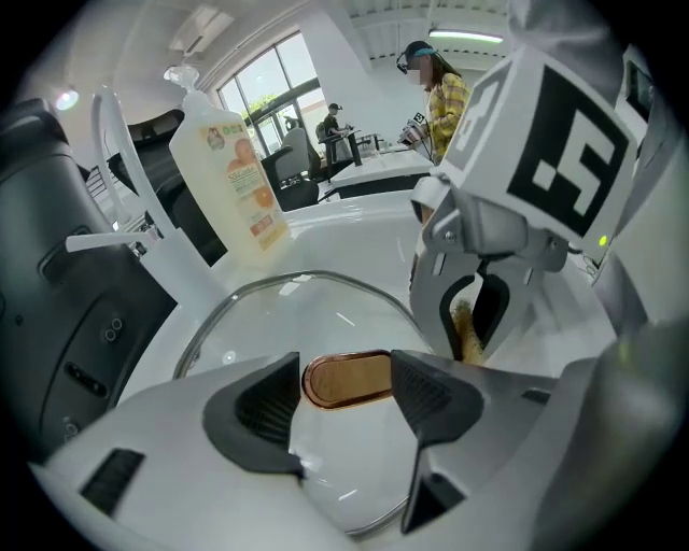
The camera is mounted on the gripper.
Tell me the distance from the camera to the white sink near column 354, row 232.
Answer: Around 27.6 cm.
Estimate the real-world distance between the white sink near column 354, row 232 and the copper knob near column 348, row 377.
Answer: Around 23.0 cm.
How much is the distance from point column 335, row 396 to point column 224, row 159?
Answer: Around 26.3 cm.
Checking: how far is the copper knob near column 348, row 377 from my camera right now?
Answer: Around 9.0 cm.
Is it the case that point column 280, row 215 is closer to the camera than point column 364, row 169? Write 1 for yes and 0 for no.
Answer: 1
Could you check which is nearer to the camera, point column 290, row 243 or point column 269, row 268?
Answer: Point column 269, row 268.
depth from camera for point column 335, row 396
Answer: Around 8.1 cm.
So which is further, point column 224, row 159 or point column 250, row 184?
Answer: Point column 250, row 184.
